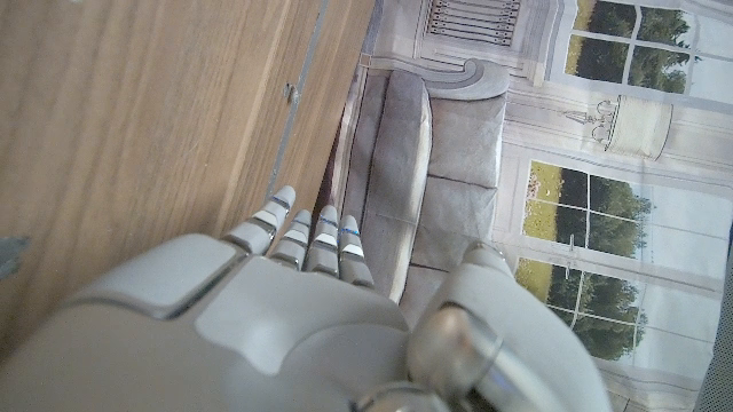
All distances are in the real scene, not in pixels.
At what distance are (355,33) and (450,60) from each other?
0.739 ft

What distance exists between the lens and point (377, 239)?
1.883 ft

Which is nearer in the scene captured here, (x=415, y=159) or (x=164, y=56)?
(x=164, y=56)

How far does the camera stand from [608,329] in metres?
0.51

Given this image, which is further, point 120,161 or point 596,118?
point 596,118

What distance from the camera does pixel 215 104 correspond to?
0.567 feet

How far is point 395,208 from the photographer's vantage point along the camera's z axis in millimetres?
560

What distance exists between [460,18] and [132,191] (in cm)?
68.1

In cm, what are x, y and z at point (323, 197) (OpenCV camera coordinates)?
(-10.4, -3.6, 56.8)

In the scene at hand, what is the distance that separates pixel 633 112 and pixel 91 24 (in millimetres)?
823

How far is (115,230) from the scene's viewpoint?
0.13 m

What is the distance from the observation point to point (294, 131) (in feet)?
1.06

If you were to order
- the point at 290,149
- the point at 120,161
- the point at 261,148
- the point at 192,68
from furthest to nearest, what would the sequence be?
the point at 290,149 → the point at 261,148 → the point at 192,68 → the point at 120,161

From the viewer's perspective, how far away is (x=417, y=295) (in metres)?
0.57

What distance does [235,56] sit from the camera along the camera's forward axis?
0.584 ft

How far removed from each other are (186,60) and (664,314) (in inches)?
33.01

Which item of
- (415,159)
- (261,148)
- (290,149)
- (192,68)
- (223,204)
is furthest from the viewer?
(415,159)

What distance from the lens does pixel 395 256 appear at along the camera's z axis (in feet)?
1.88

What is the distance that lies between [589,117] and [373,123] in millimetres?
469

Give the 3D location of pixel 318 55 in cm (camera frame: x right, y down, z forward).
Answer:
(-6.7, -19.2, 33.1)

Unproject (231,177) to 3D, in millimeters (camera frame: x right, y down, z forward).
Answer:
(-118, -29, 217)

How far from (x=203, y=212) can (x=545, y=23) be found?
0.74 meters

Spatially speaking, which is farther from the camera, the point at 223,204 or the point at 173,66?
the point at 223,204
